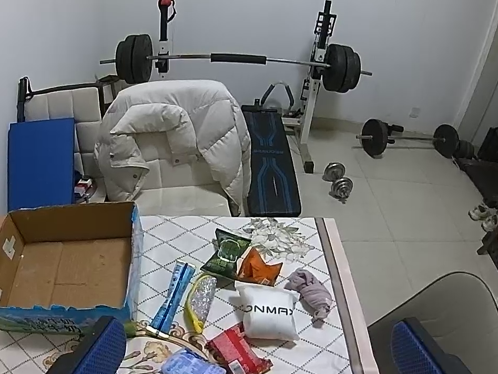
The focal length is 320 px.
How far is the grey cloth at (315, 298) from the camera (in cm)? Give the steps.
True size ~ 10.8 cm
Opposite edges: (292, 273), (328, 313)
Size in the image = sqrt((328 - 292)**2 + (313 - 273)**2) = 54 px
Distance from the camera = focal length * true size / size in the image = 320 * 10.8 / 54 = 64.0 cm
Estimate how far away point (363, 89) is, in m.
2.259
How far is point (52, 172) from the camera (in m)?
1.037
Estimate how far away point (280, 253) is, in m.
0.717
